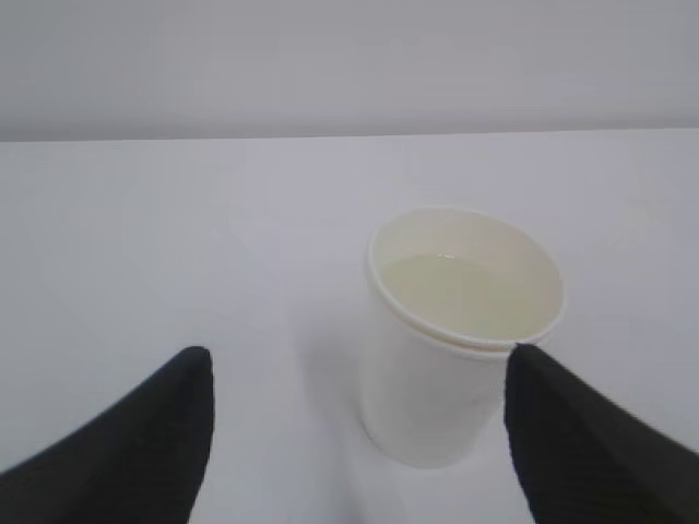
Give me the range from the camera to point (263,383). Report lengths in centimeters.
24.1 cm

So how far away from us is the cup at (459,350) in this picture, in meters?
0.173 m

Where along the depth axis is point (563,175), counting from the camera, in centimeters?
43.8 cm

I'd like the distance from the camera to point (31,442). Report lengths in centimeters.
20.7 cm

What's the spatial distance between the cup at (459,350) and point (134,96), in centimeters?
34.5 cm

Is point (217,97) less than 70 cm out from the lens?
yes

